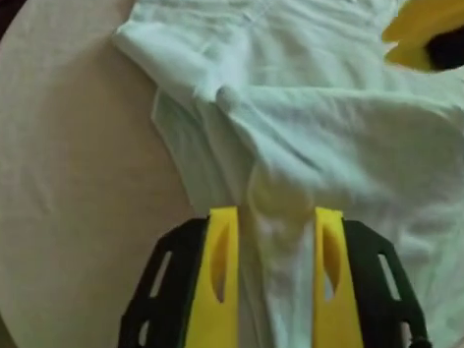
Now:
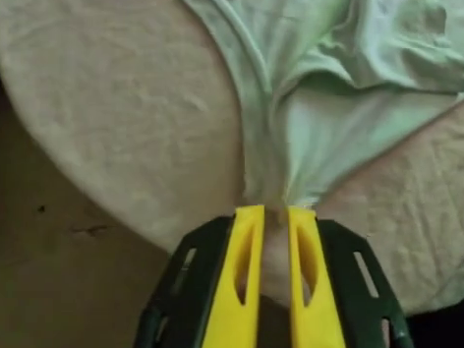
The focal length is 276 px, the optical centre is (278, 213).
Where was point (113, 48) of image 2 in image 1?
[93, 282]
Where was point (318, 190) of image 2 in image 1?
out of view
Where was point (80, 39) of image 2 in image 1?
[55, 257]
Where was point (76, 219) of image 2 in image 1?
hidden
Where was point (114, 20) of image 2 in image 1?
[91, 240]
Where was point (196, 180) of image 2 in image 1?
out of view
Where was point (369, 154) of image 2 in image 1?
out of view
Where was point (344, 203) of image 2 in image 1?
out of view
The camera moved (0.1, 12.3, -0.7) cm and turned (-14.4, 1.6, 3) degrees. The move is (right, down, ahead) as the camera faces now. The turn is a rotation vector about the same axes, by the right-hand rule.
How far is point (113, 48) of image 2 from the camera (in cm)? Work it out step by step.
Same point in image 1: (93, 282)
Lens distortion: too large to triangulate
Depth ~ 14.9 cm
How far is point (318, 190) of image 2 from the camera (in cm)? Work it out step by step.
Same point in image 1: out of view, so can't triangulate
Depth ~ 16.9 cm
